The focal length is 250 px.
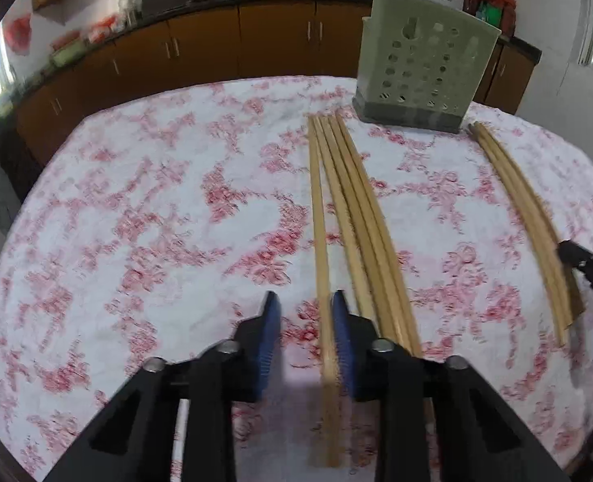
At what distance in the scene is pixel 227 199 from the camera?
0.552ft

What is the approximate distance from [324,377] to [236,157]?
0.563 ft

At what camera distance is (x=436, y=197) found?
0.556 feet

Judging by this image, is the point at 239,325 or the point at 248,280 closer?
the point at 239,325

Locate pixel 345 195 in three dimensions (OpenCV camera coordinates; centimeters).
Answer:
(3.3, -3.1, 16.5)

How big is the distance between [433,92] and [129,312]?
0.311m

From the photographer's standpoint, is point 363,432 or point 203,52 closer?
point 363,432

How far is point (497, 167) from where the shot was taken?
0.634 feet

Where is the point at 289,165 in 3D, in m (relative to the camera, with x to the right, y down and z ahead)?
(-0.005, -0.058, 0.187)

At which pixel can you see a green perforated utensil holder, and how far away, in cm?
(424,70), 16.9 cm

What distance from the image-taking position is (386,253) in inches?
5.45

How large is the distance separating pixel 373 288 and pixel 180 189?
15.2cm

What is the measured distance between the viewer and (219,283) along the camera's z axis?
13.5cm

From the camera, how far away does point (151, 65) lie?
3.140 feet

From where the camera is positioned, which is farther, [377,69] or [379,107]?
[379,107]

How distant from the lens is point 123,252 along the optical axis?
14.5 cm

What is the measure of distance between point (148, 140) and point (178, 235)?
14.7 centimetres

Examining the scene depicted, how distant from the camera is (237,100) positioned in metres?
0.253
